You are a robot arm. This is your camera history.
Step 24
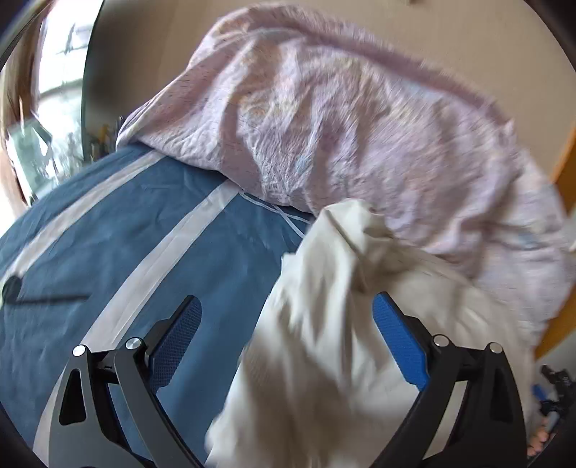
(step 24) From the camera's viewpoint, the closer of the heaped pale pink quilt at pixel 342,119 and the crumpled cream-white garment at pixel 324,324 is the crumpled cream-white garment.
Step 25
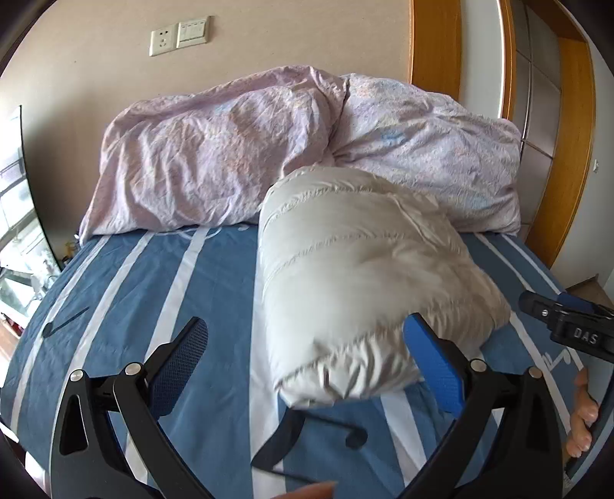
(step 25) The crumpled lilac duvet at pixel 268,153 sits 0.405 m from the camera.
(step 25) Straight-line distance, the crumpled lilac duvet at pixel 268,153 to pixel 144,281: 0.310 m.
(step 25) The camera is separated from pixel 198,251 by 0.387 m.
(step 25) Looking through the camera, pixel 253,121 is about 0.402 m away.
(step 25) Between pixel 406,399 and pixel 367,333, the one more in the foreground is pixel 367,333.
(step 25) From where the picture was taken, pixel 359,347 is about 0.137 m away.
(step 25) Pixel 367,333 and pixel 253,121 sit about 0.422 m from each other.
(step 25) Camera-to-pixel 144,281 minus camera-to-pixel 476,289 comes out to 0.131 m.
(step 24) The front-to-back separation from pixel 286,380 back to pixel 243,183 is 0.187 m.
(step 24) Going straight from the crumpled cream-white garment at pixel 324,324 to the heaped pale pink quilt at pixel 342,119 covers 0.221 m.
